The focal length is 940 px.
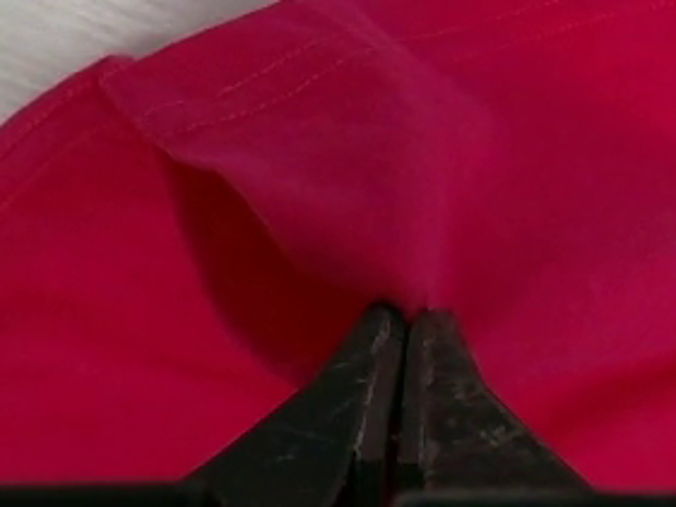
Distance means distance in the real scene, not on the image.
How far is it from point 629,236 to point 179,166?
0.108 metres

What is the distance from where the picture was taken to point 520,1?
0.225 meters

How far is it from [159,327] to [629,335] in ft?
0.379

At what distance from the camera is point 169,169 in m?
0.227

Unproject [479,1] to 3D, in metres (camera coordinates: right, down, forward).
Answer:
(0.034, -0.061, 0.224)

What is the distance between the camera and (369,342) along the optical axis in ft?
0.406

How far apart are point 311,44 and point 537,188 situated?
2.43 inches

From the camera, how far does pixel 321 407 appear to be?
3.98 inches

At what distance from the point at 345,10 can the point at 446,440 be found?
0.147m

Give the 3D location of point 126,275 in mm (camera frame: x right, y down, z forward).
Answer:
(-51, 5, 236)

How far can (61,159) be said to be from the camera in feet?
0.750

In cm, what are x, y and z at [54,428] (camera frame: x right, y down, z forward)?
(-7.0, 4.4, 24.5)

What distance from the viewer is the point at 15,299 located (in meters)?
0.236

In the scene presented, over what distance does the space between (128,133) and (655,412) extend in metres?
0.158

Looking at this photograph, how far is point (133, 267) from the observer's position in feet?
0.773

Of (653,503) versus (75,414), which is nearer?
(653,503)

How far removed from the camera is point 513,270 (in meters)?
0.211

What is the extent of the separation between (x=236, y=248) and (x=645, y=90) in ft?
0.359

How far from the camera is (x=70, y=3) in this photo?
225mm
